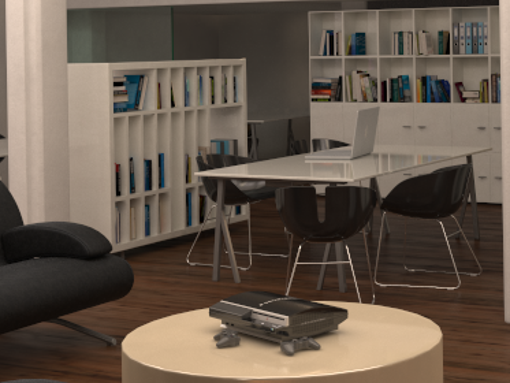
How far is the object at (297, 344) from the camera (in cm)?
588.1
